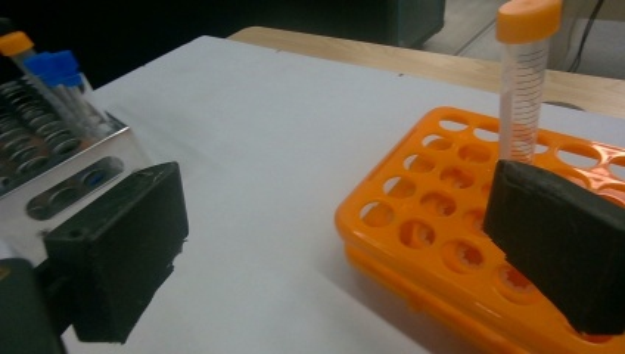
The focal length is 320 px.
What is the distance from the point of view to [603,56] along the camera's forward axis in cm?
125.7

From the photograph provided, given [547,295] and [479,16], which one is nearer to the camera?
[547,295]

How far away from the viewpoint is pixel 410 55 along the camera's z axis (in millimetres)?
432

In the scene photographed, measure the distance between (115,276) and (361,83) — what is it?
33.9cm

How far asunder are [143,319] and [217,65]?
37.3cm

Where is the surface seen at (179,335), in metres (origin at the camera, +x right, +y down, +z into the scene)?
(-0.079, 0.094, 0.189)

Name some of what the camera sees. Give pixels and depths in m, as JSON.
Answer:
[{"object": "orange rack", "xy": [434, 221], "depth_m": 0.158}]

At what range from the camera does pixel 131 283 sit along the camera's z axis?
6.8 centimetres

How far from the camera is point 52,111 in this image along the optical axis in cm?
27.0

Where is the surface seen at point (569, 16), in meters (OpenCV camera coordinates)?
(0.922, -0.572, 1.140)

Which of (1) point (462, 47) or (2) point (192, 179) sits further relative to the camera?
(1) point (462, 47)

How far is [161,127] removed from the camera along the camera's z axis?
1.207ft

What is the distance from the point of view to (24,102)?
0.29 m

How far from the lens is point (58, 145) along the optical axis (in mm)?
228

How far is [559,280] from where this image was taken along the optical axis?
7.0 centimetres

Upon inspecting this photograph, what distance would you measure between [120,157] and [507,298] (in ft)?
0.83

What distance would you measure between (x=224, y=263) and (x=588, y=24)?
1.45 m

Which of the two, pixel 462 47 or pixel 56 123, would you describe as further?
pixel 462 47
